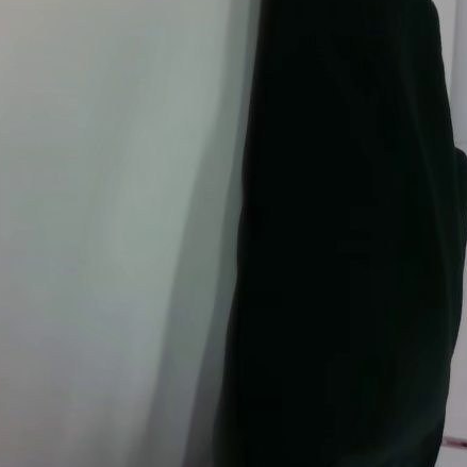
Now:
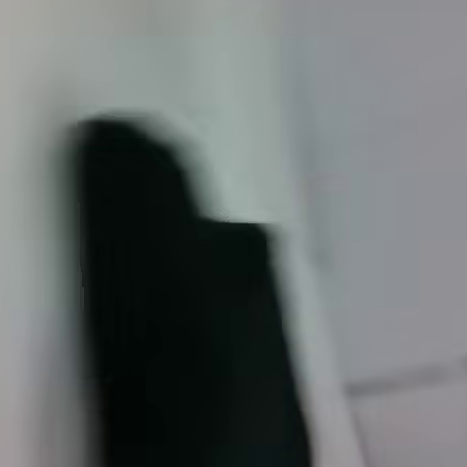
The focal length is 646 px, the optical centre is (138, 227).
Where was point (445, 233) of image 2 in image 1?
out of view
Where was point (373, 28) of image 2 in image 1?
out of view
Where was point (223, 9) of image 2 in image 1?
out of view
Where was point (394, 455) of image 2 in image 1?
out of view
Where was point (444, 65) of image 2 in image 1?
out of view
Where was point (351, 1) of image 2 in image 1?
out of view
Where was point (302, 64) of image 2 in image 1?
out of view
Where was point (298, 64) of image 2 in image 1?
out of view
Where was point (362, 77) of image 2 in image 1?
out of view
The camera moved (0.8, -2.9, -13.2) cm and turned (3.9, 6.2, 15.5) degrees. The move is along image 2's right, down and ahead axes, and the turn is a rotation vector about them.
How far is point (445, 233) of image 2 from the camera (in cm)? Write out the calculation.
Match in image 1: out of view, so can't triangulate
Depth by eye ≈ 90.4 cm
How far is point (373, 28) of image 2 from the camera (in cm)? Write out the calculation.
Match in image 1: out of view, so can't triangulate
Depth by eye ≈ 104.5 cm
